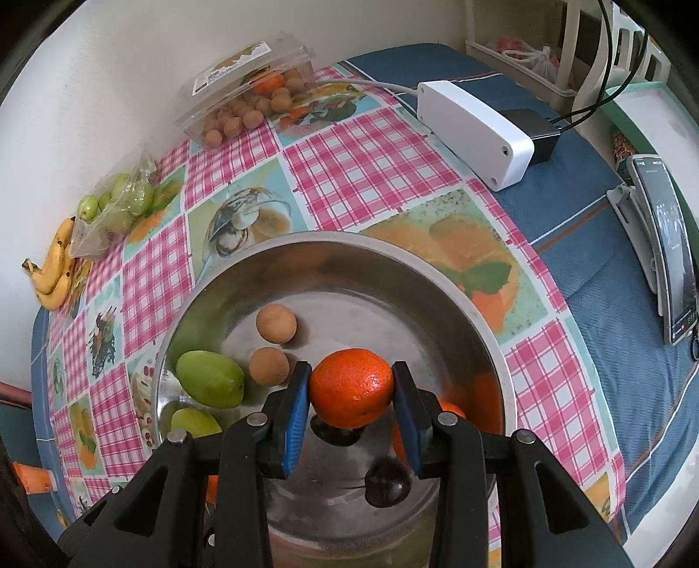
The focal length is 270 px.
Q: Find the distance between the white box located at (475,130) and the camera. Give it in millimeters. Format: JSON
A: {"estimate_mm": 152}
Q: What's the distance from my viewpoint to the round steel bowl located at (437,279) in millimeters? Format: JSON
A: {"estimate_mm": 130}
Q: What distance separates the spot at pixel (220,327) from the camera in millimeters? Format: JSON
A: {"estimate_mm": 178}
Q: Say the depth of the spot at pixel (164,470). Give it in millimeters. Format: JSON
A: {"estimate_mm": 49}
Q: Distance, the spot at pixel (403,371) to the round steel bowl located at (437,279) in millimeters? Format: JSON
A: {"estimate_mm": 52}
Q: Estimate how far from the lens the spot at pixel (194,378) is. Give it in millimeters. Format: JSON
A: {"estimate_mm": 145}
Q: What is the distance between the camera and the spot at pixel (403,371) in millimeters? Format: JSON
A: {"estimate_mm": 104}
